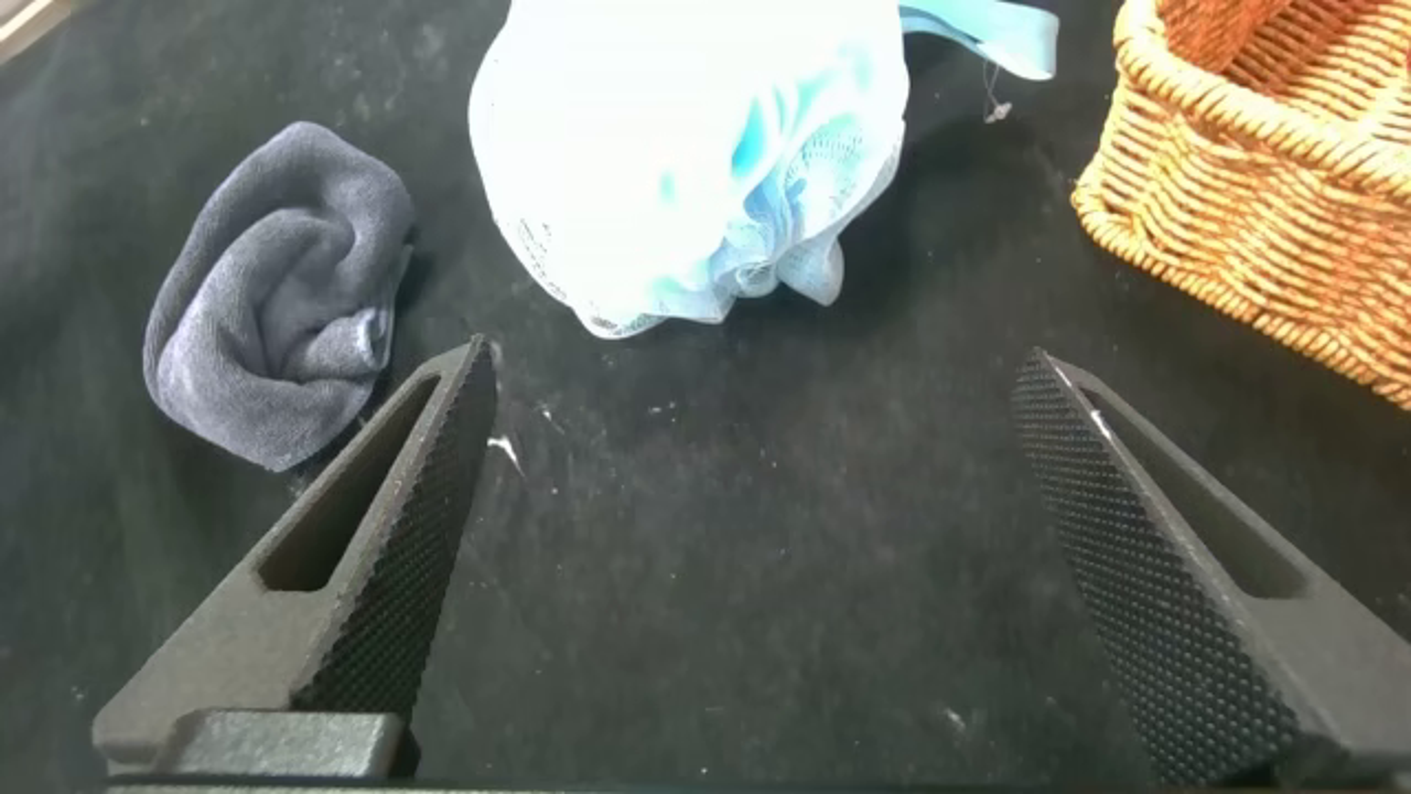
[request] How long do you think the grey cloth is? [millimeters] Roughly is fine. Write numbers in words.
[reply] one hundred twenty-seven millimetres
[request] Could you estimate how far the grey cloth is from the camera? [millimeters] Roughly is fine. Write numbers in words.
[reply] two hundred sixty-eight millimetres
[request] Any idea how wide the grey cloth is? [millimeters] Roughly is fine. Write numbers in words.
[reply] eighty-nine millimetres
